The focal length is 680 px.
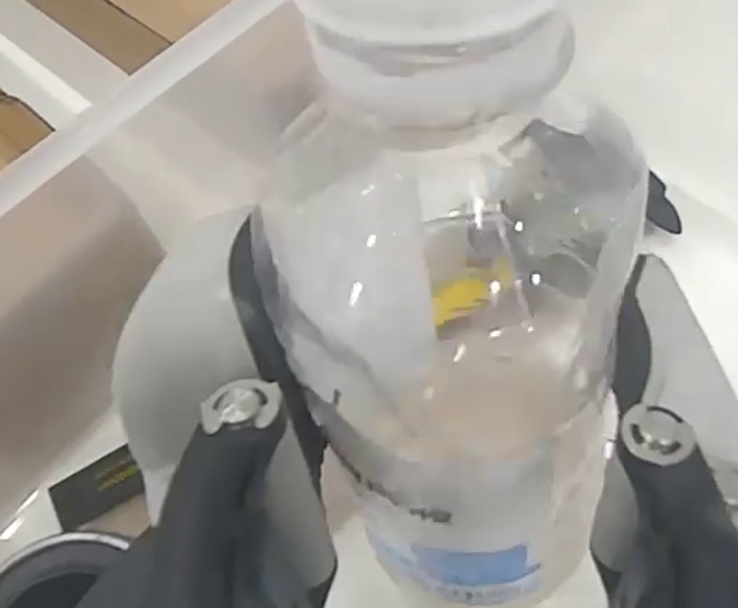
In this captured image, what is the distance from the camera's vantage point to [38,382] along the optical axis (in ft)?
0.676

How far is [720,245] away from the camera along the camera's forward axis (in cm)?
24.2

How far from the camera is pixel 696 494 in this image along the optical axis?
3.19 inches

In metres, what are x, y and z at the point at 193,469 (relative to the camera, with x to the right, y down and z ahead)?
(-0.022, 0.021, 0.090)

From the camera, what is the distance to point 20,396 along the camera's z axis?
0.204 metres

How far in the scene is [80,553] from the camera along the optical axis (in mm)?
157

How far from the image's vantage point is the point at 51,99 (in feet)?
1.009

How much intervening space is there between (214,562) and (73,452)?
17.7 cm

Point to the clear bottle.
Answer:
(437, 171)

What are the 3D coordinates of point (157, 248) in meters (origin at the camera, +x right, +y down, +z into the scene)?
(-0.063, -0.017, 0.210)

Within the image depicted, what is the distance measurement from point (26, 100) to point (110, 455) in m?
0.175

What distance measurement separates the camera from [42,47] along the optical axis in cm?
32.3

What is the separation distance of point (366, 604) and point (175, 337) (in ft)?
0.431

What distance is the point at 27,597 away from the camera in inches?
5.99

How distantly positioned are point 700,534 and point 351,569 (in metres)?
0.151
